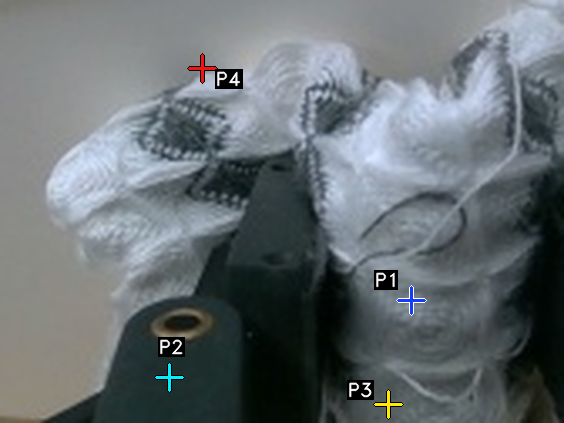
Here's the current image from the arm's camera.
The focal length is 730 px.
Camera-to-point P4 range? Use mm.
Its depth is about 99 mm.

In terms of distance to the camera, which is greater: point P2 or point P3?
The more distant is point P3.

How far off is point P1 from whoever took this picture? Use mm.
Estimated at 80 mm.

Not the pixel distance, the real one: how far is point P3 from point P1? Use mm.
Around 14 mm, point to point.

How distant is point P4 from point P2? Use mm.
Roughly 48 mm.

